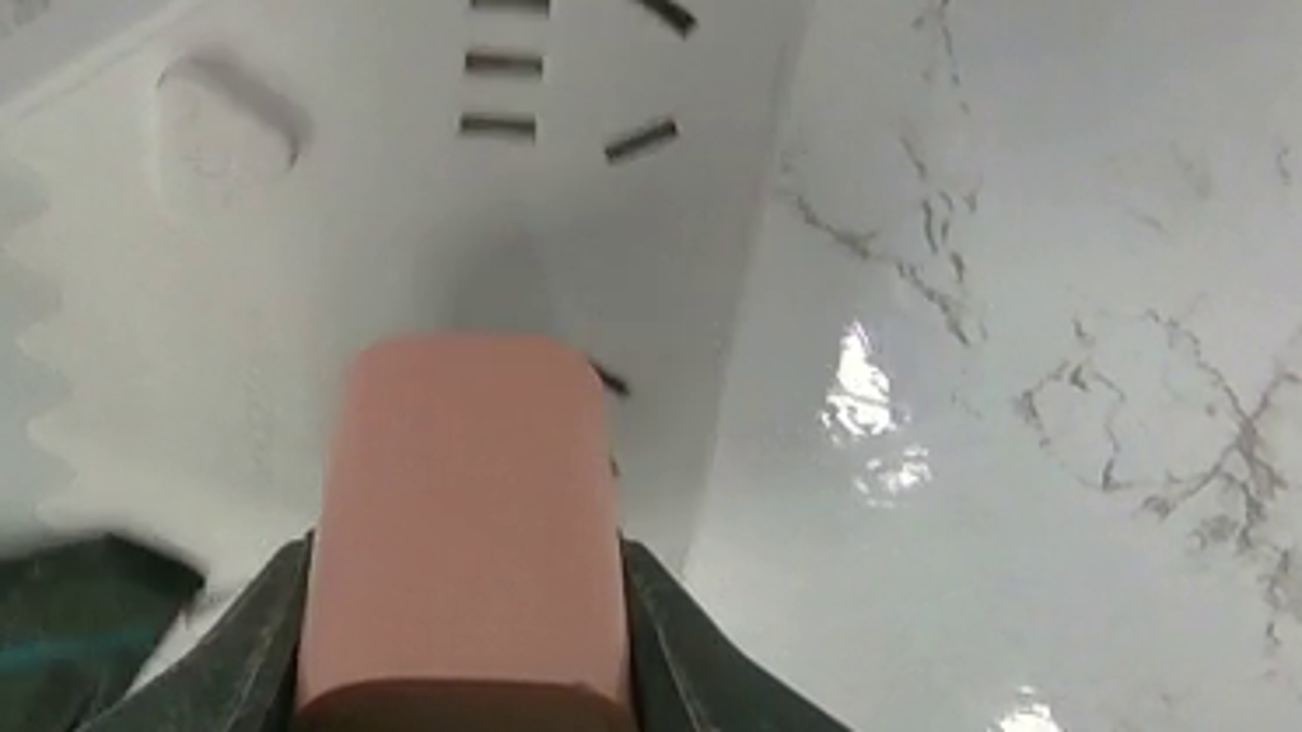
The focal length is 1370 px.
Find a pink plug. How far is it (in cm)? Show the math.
Location: (460, 660)
Opposite edges: (299, 649), (628, 649)
Apparent size = 628 - 299 = 329 px
Physical size ≈ 2.6 cm
Distance from the camera = focal length × physical size / apparent size = 1370 × 2.6 / 329 = 10.8 cm
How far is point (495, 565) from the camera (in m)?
0.11
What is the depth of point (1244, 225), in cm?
17.3
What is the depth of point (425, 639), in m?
0.11
